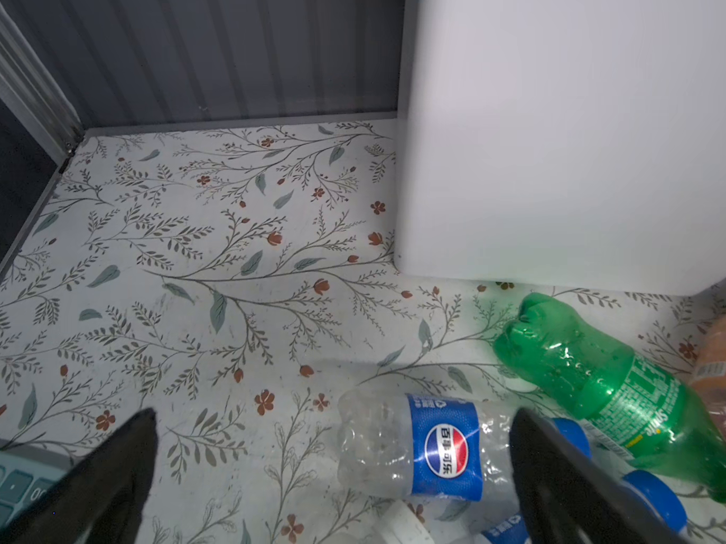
Which gripper side, right or left, should face the green bottle @ 649,415 for a sideways push, as the camera sees it?
=> Right
If the Pepsi-labelled bottle @ 417,446 is towed to the left on screen, is it being pulled toward the green bottle @ 649,415?
=> No
